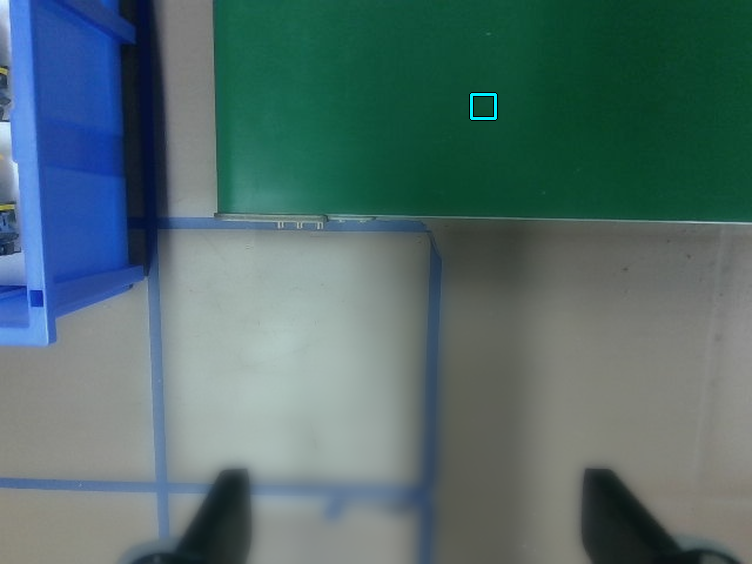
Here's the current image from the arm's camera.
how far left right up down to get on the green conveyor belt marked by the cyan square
right by 2.3 inches, up by 6.1 inches
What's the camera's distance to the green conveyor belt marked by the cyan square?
14.8 inches
